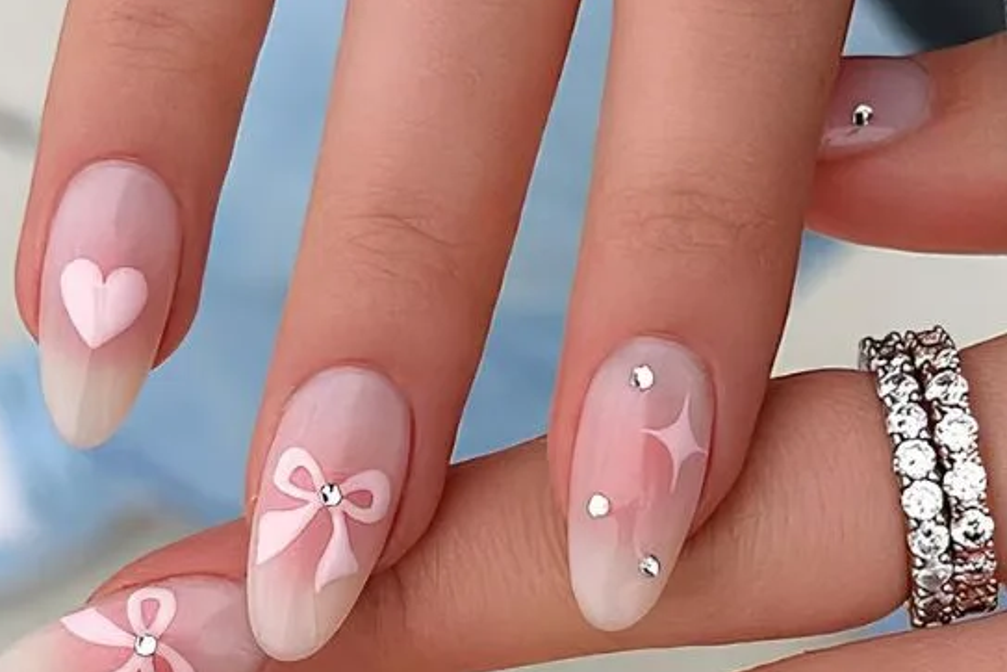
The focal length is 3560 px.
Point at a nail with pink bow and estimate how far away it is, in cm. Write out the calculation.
Location: (327, 505)
Endpoints: (282, 656), (366, 368)
Size in pixels = √((366 − 282)² + (656 − 368)²) = 300 px
Actual size ≈ 1.9 cm
Depth = focal length × actual size ÷ size in pixels = 3560 × 1.9 ÷ 300 = 22.5 cm
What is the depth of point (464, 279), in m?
0.225
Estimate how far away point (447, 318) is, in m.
0.225
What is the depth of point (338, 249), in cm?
22.3
